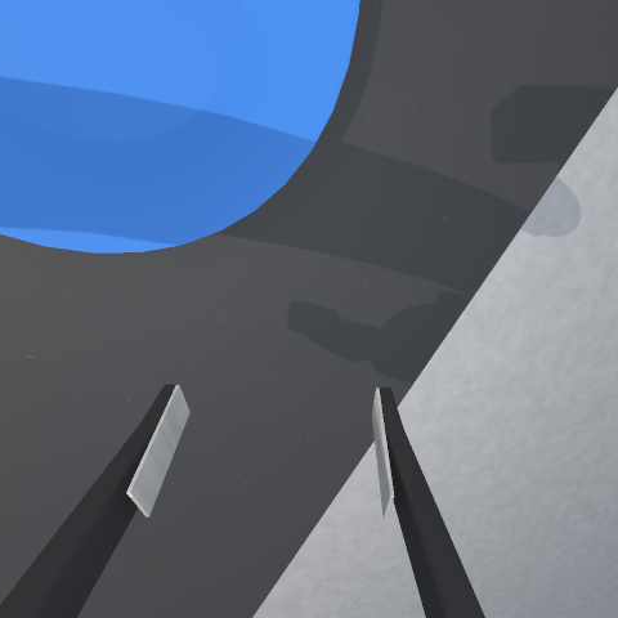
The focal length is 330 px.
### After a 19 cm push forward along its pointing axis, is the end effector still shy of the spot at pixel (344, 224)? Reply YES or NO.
NO.

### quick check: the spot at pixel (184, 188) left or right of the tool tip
Left, that's it.

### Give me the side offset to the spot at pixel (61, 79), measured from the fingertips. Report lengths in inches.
About 3.5 in to the left, I think.

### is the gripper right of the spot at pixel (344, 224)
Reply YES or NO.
NO.

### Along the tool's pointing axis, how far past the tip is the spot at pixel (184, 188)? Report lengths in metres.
Close to 0.071 m.

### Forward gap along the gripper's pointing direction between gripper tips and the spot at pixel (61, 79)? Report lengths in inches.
3.2 in ahead.

